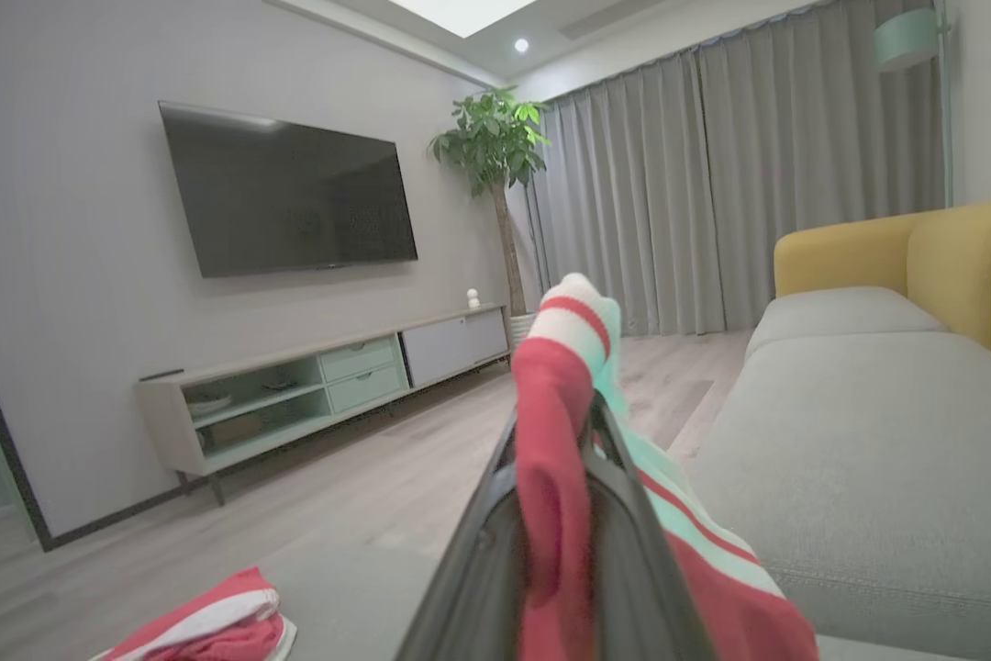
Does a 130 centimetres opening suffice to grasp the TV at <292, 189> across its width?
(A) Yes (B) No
(A) Yes
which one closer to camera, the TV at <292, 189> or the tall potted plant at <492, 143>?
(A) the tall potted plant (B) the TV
(B) the TV
